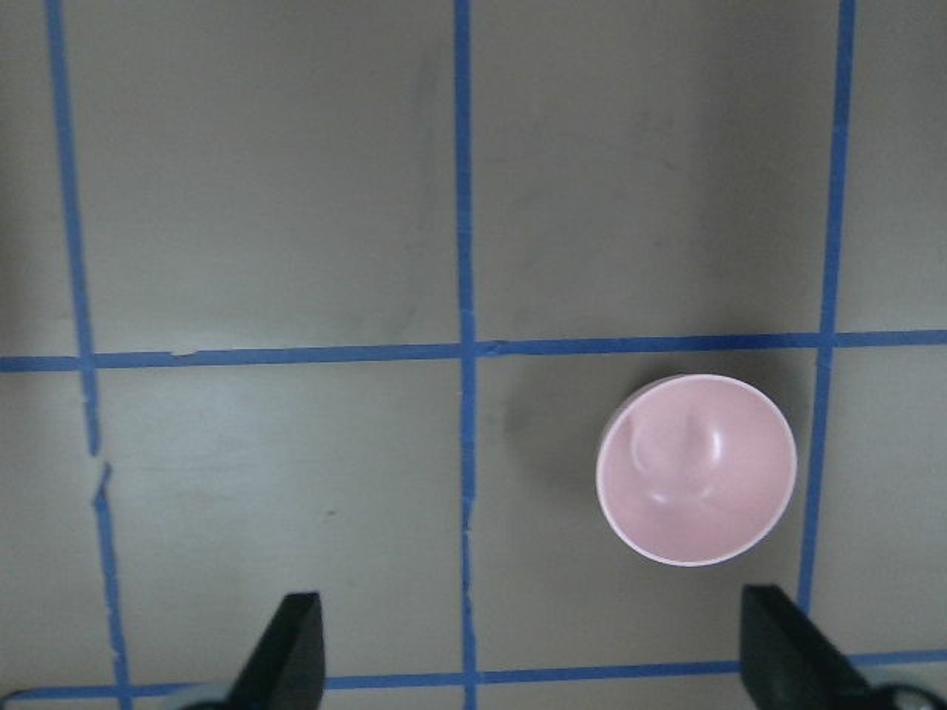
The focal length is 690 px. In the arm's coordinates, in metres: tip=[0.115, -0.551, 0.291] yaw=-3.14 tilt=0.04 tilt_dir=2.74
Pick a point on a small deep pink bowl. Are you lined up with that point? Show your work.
Small deep pink bowl: at (696, 477)
Going straight down, the gripper lands at: (482, 392)
Gap right in the picture ≈ 0.141 m
Gap up in the picture ≈ -0.061 m
Picture right, in the arm's axes = (cos(yaw), sin(yaw)) = (cos(-3.14), sin(-3.14)) = (-1.000, -0.002)
Picture up, in the arm's axes = (-sin(yaw), cos(yaw)) = (0.002, -1.000)
Move = gap right × picture right + gap up × picture up = 0.141 × (-1.000, -0.002) + (-0.061) × (0.002, -1.000) = (-0.141, 0.061) m
New position = tip + move = (0.115, -0.551) + (-0.141, 0.061) = (-0.026, -0.490) m
Length of the move = √((-0.141)² + 0.061²) = 0.154 m
Lined up (within 0.02 m)? 0.154 ≥ 0.02, so no
